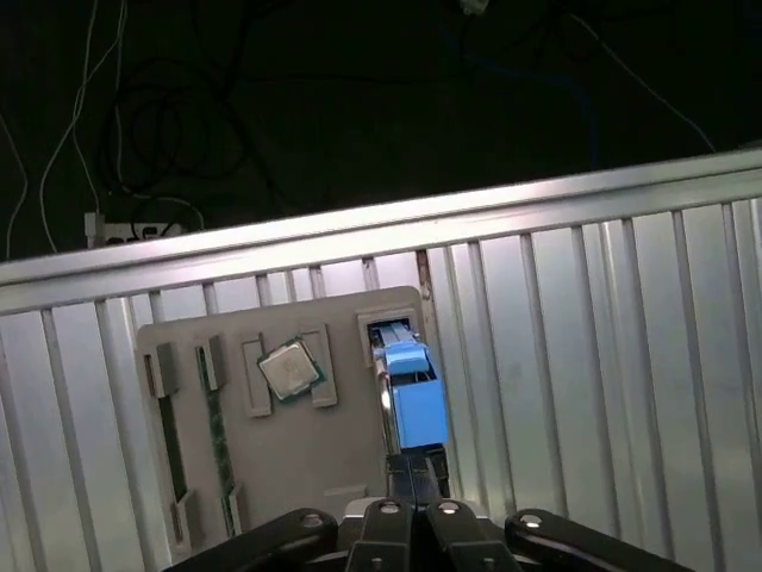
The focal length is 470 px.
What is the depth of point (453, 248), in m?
0.352
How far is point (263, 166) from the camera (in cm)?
115.5
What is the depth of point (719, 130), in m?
1.206
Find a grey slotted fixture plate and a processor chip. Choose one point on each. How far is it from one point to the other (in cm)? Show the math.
Grey slotted fixture plate: pixel (307, 449), depth: about 34.4 cm
Processor chip: pixel (289, 368), depth: about 33.0 cm
Gap across the image: about 6.3 cm
Depth gap = 34.4 - 33.0 = 1.4 cm
Total distance = sqrt(gap across the image^2 + depth gap^2) = sqrt(6.3^2 + 1.4^2) = 6.5 cm
